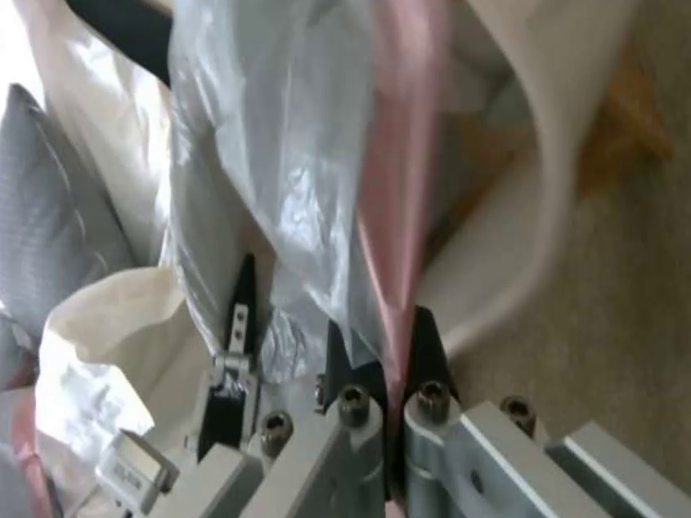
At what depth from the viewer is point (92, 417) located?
1.283 ft

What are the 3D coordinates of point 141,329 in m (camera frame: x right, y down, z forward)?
(-0.212, 0.055, 0.407)

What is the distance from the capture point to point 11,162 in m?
0.585

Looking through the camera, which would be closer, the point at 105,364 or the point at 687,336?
the point at 105,364

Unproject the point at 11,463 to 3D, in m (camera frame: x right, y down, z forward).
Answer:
(-0.352, 0.162, 0.409)

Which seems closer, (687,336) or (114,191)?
(687,336)

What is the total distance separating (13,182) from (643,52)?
3.033 ft

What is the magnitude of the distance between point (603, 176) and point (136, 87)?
0.734 metres

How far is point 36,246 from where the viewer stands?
592 mm

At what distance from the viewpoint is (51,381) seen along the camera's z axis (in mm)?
377

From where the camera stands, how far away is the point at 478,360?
692 millimetres

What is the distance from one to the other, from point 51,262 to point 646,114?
2.744 ft

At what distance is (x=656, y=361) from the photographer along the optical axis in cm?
46.6

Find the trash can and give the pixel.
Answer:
(541,170)

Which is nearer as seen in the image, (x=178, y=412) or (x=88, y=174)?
(x=178, y=412)

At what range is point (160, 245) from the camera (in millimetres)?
695

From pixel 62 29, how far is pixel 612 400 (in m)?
0.928

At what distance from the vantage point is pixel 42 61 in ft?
2.049
